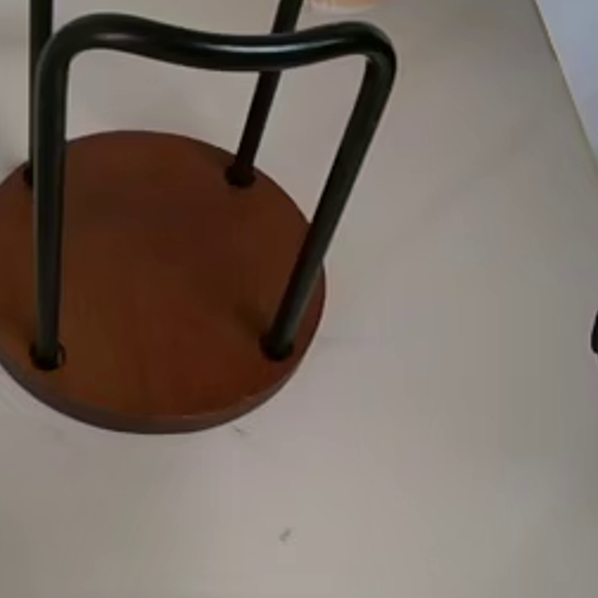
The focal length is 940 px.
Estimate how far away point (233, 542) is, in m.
0.240
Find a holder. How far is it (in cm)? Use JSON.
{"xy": [179, 243], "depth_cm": 28.1}
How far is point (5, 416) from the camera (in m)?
0.251
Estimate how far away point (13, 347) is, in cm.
25.3
